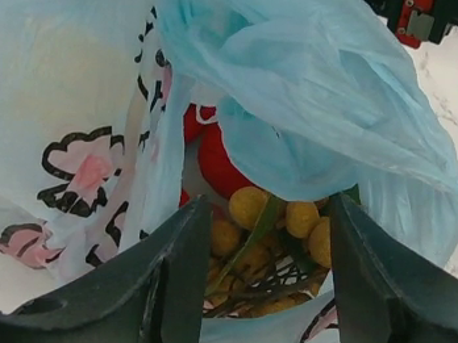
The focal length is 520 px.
Viewed in portrait after a clockwise quarter-turn, does the plastic bag at (59, 22) lie toward the top or bottom? -> top
Which side edge of the image is the plastic bag at (59, 22) not close to, right or left? -> right
